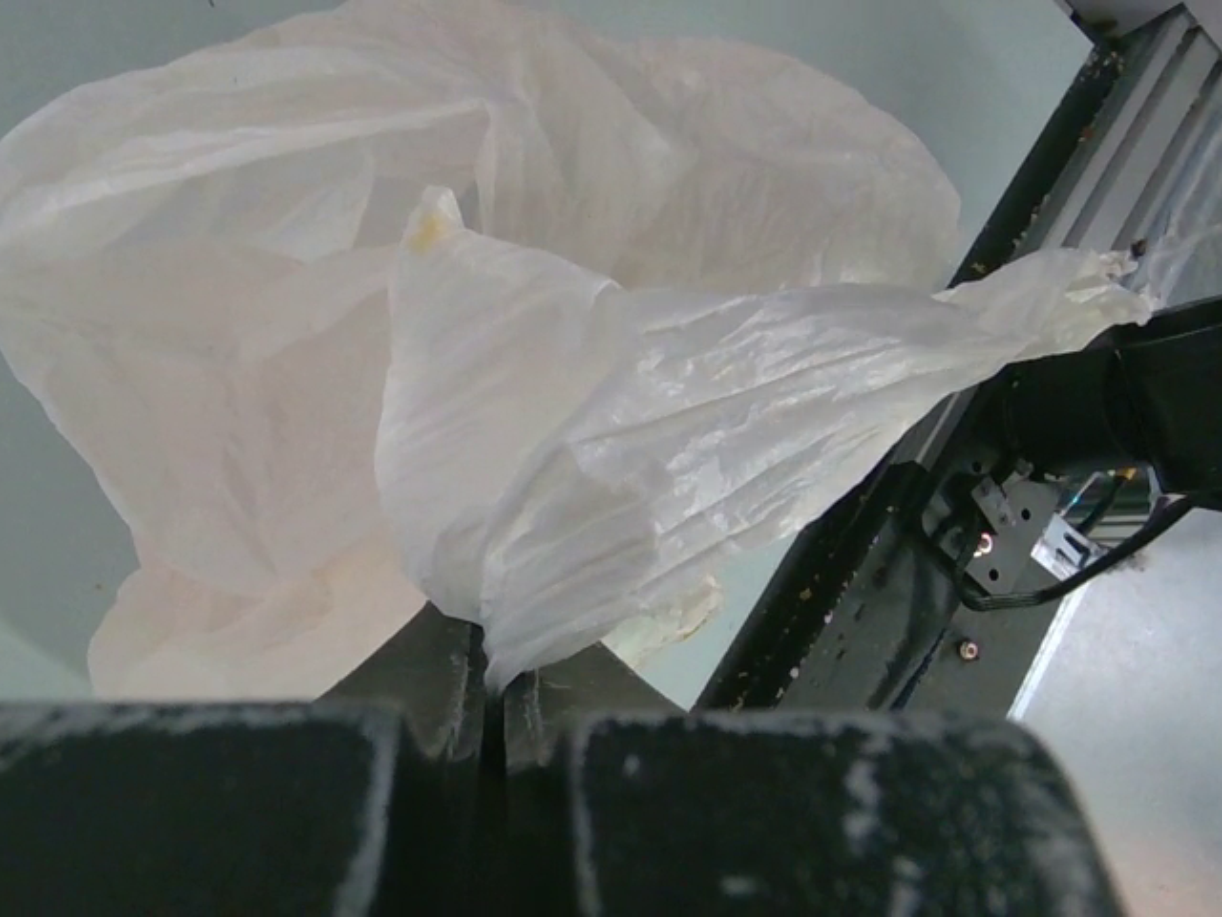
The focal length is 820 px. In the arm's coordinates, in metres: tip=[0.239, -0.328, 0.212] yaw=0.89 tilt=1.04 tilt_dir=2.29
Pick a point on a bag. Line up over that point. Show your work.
Bag: at (650, 440)
Going straight down, the gripper lands at: (501, 564)
Gap right in the image ≈ -0.002 m
Gap up in the image ≈ 0.012 m
Image right, in the arm's axes = (cos(yaw), sin(yaw)) = (cos(0.89), sin(0.89)) = (0.629, 0.777)
Image up, in the arm's axes = (-sin(yaw), cos(yaw)) = (-0.777, 0.629)
Move = gap right × image right + gap up × image up = -0.002 × (0.629, 0.777) + 0.012 × (-0.777, 0.629) = (-0.011, 0.006) m
Target = tip + move = (0.239, -0.328) + (-0.011, 0.006) = (0.228, -0.322) m
Length of the move = √((-0.011)² + 0.006²) = 0.013 m
Lined up before moving (within 0.02 m)? 0.013 < 0.02, so yes
